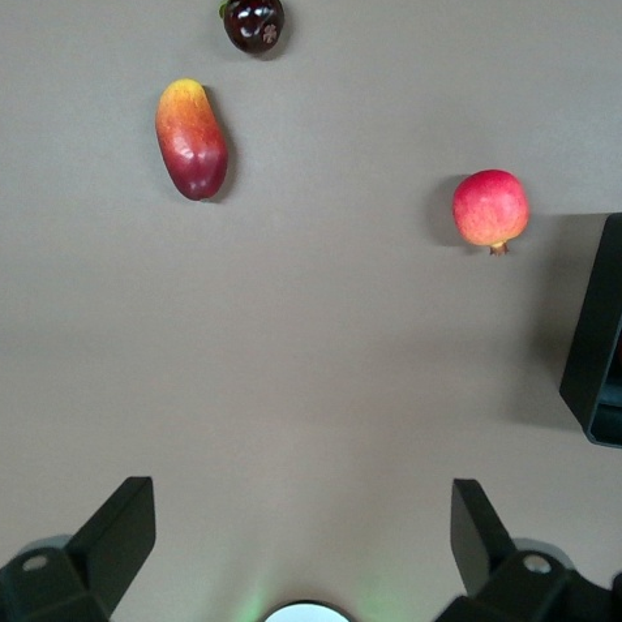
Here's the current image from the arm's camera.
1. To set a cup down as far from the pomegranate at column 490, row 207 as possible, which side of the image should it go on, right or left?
left
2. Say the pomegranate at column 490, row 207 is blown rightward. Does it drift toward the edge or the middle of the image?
the edge
